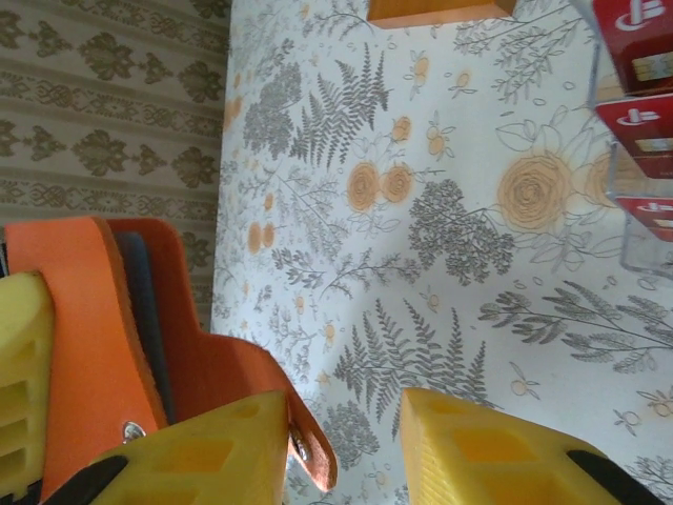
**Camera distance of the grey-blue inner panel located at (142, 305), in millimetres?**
Roughly 88 millimetres.

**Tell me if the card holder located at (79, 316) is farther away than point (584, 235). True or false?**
False.

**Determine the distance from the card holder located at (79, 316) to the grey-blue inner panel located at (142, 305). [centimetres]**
Roughly 1.9 centimetres.

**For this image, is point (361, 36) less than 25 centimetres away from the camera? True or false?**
False.

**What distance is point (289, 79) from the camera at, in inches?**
Roughly 17.7 inches.

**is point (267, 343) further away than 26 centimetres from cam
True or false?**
True.

